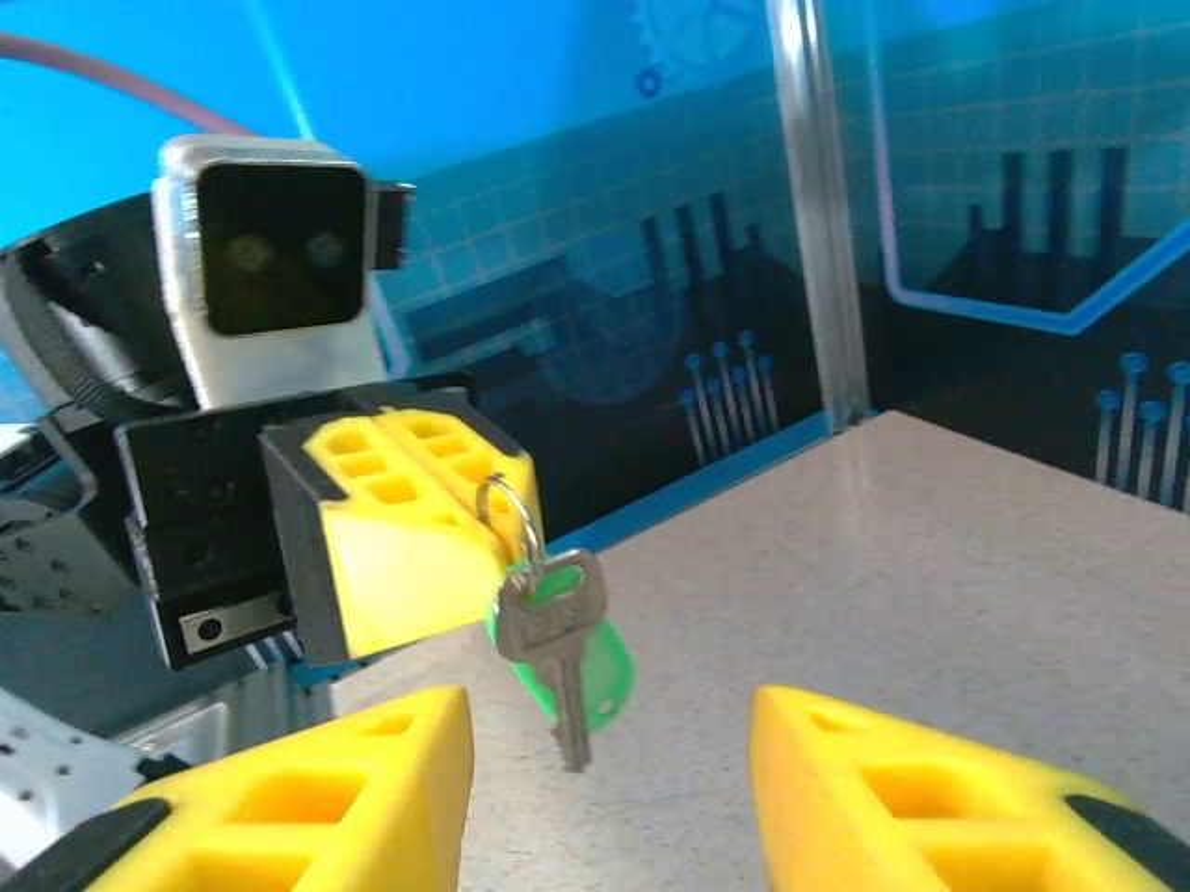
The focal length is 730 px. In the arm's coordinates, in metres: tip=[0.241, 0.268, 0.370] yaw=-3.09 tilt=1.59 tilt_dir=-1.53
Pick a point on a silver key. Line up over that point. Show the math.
Silver key: at (558, 643)
Where the gripper would land: below the image
Error right in the image ≈ -0.014 m
Error up in the image ≈ 0.040 m
Image right, in the arm's axes = (cos(yaw), sin(yaw)) = (cos(-3.09), sin(-3.09)) = (-0.999, -0.052)
Image up, in the arm's axes = (-sin(yaw), cos(yaw)) = (0.052, -0.999)
Move = error right × image right + error up × image up = -0.014 × (-0.999, -0.052) + 0.040 × (0.052, -0.999) = (0.016, -0.039) m
Target = tip + move = (0.241, 0.268) + (0.016, -0.039) = (0.257, 0.229) m
Length of the move = √(0.016² + (-0.039)²) = 0.042 m
Lined up before moving (within 0.02 m)? 0.042 ≥ 0.02, so no
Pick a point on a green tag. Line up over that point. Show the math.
Green tag: at (599, 664)
Where the gripper would land: below the image
Error right in the image ≈ -0.008 m
Error up in the image ≈ 0.042 m
Image right, in the arm's axes = (cos(yaw), sin(yaw)) = (cos(-3.09), sin(-3.09)) = (-0.999, -0.052)
Image up, in the arm's axes = (-sin(yaw), cos(yaw)) = (0.052, -0.999)
Move = error right × image right + error up × image up = -0.008 × (-0.999, -0.052) + 0.042 × (0.052, -0.999) = (0.010, -0.042) m
Target = tip + move = (0.241, 0.268) + (0.010, -0.042) = (0.251, 0.226) m
Length of the move = √(0.010² + (-0.042)²) = 0.043 m
Lined up before moving (within 0.02 m)? 0.043 ≥ 0.02, so no
